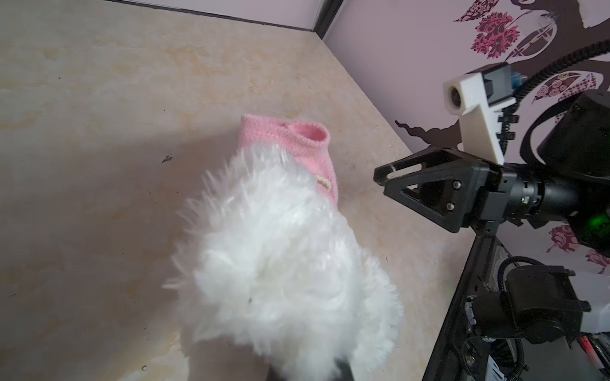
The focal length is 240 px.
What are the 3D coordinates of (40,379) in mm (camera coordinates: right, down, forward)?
(-190, 127, 175)

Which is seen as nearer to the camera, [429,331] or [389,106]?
[429,331]

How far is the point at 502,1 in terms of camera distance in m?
0.514

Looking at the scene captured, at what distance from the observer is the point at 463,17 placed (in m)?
0.563

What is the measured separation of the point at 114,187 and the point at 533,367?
2.403 feet

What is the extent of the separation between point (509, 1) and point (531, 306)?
56.5 cm

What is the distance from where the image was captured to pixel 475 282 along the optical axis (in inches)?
19.30

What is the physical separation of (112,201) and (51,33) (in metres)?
0.244

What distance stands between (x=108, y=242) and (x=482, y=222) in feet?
1.176

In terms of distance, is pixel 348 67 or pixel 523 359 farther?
pixel 348 67

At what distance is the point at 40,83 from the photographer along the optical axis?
27.3 cm

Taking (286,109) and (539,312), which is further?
(286,109)

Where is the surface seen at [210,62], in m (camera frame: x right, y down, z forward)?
(-0.170, -0.215, 0.434)

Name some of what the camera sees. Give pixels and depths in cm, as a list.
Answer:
- fur [273, 252]: 6.6 cm

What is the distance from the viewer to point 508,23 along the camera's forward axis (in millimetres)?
518

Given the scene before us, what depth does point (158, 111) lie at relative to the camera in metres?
0.331

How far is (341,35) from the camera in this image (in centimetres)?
76.9

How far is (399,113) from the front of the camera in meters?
0.724
